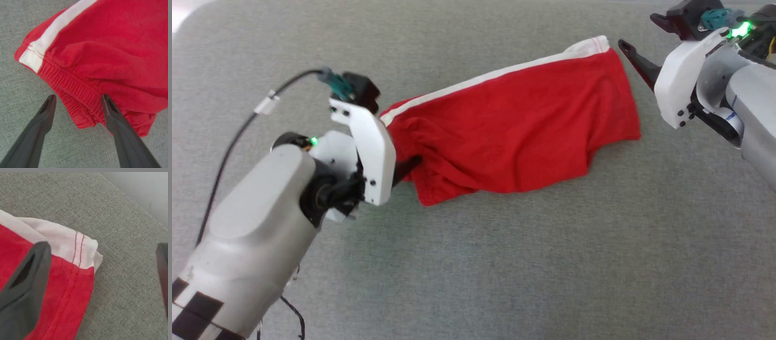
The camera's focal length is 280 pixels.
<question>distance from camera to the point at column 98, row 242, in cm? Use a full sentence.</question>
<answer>Measured from the camera, the point at column 98, row 242 is 24.0 cm away.</answer>
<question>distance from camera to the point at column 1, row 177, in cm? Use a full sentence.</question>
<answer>Measured from the camera, the point at column 1, row 177 is 24.2 cm away.</answer>
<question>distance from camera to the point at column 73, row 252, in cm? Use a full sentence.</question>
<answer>Measured from the camera, the point at column 73, row 252 is 21.7 cm away.</answer>
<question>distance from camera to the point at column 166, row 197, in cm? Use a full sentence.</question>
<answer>Measured from the camera, the point at column 166, row 197 is 35.4 cm away.</answer>
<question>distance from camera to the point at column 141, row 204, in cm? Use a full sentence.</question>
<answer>Measured from the camera, the point at column 141, row 204 is 39.4 cm away.</answer>
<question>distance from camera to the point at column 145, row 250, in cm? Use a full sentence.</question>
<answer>Measured from the camera, the point at column 145, row 250 is 25.2 cm away.</answer>
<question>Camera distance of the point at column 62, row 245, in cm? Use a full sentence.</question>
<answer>The estimated depth of the point at column 62, row 245 from the camera is 21.8 cm.</answer>
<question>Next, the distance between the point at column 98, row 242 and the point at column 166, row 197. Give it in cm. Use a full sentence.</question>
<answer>In the real scene, the point at column 98, row 242 and the point at column 166, row 197 are separated by 16.2 cm, point to point.</answer>
